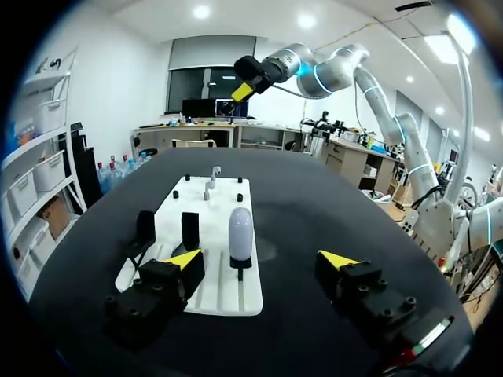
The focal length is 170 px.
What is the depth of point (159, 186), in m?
0.320
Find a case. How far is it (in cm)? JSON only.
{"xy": [240, 233], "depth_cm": 14.5}
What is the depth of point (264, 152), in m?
0.674
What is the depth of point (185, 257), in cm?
9.0
